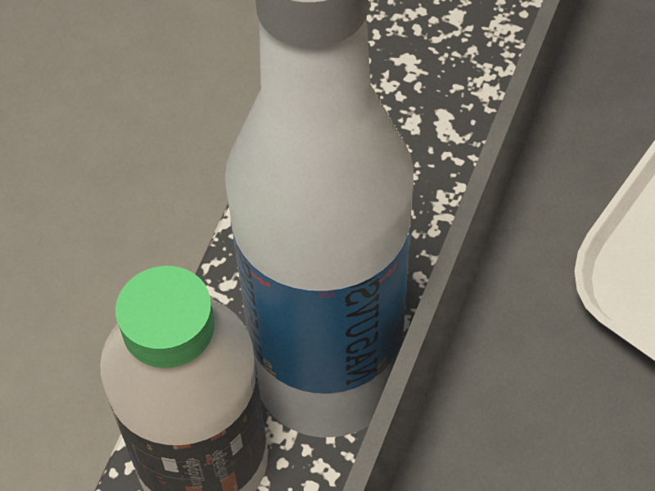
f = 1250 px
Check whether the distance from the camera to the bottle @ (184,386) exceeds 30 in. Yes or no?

No

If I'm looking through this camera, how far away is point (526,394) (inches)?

19.8 in

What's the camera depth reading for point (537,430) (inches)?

19.5 in

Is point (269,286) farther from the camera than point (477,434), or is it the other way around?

Point (477,434)

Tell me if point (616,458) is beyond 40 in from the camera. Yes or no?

No

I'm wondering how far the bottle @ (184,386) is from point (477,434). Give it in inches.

5.6 in

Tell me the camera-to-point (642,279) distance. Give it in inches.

20.2 in

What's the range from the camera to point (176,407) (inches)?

16.0 in

